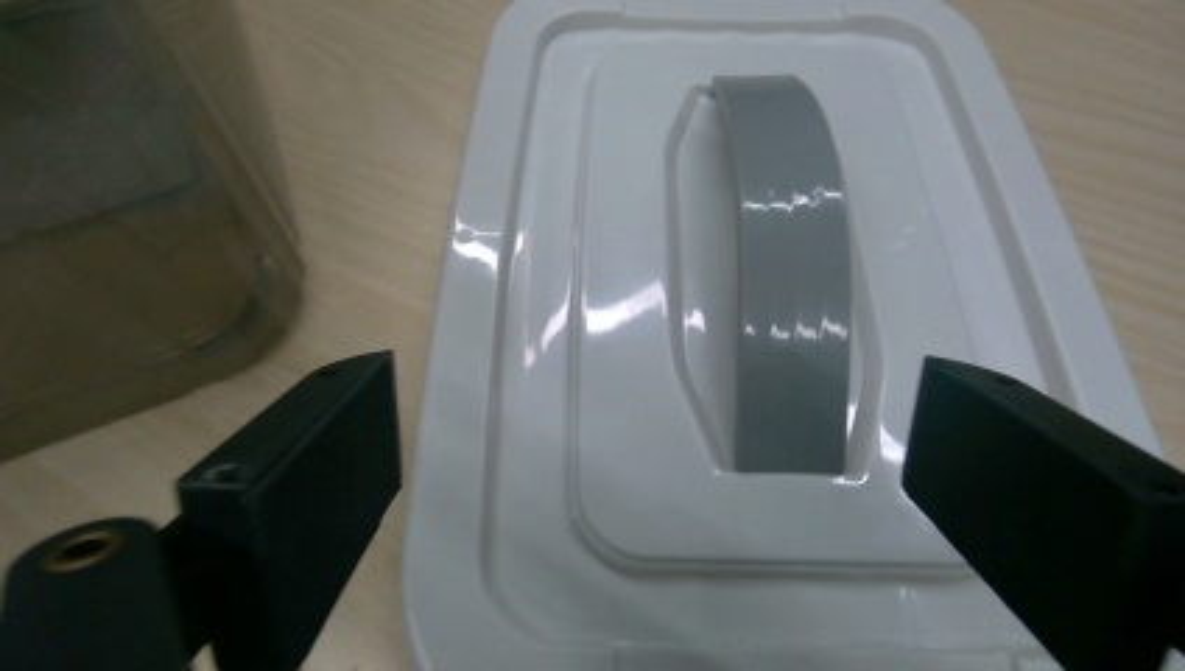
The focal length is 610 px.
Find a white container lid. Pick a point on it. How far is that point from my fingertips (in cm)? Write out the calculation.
Where the fingertips would meet: at (639, 370), depth ≈ 11.2 cm
White container lid: at (610, 554), depth ≈ 14.0 cm
Ahead = object depth − fingertip depth = 14.0 − 11.2 = 2.8 cm
Right of the fingertips ≈ -0.4 cm
Down from the fingertips ≈ 4.4 cm
Straight-line distance = √(ahead² + right² + down²) = √(2.8² + (-0.4)² + 4.4²) = 5.2 cm
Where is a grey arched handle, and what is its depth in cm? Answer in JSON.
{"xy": [795, 258], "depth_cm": 13.7}
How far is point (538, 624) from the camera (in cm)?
13.4
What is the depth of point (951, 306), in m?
0.170
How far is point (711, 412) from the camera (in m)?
0.156
